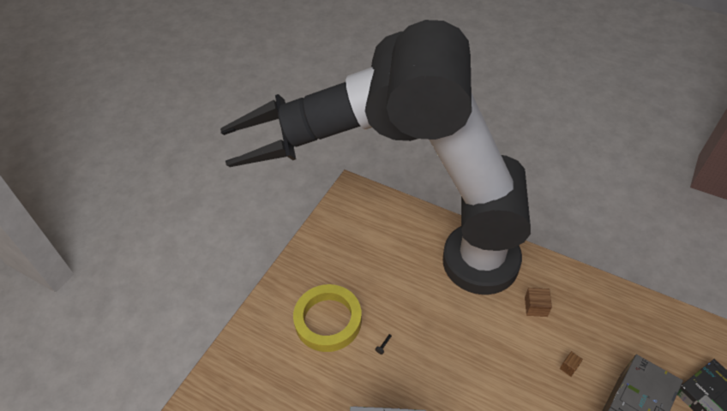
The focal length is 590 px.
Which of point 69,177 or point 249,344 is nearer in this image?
point 249,344

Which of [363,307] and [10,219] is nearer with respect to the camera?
[363,307]

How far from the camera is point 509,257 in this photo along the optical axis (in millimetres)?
972

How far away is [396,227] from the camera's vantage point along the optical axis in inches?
41.74

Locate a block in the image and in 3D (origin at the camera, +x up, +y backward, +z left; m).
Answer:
[571,364], at (-0.232, -0.862, -0.303)

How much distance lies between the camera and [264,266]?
209.0 cm

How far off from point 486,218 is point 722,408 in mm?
415

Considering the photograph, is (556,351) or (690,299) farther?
(690,299)

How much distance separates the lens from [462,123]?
695 mm

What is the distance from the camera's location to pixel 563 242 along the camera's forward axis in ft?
6.97

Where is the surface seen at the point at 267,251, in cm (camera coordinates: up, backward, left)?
(-16.5, -213.2, 34.5)

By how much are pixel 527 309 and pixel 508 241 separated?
142 millimetres

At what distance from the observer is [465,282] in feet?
3.13

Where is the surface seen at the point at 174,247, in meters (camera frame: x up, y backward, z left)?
(-0.152, -2.153, 0.689)

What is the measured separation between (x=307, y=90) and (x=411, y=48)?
6.739 feet

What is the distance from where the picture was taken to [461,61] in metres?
0.68

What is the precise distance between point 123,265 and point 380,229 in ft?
4.55

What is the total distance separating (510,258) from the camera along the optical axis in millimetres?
971
